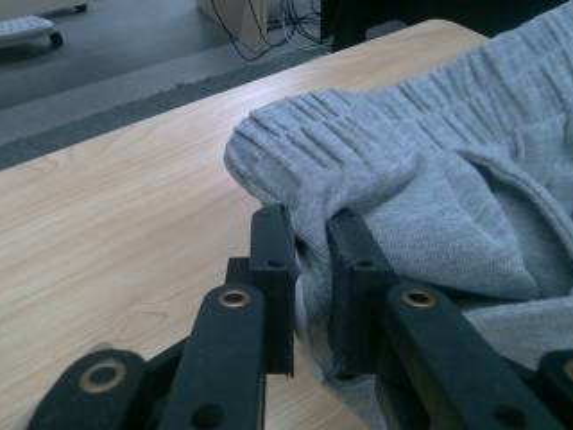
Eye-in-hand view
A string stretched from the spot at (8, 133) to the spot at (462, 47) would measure 1347 mm.
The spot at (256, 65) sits 1548 mm from the camera.
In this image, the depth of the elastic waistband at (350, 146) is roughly 140 mm.
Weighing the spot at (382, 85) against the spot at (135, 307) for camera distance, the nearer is the spot at (135, 307).
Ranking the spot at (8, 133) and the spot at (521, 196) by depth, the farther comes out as the spot at (8, 133).
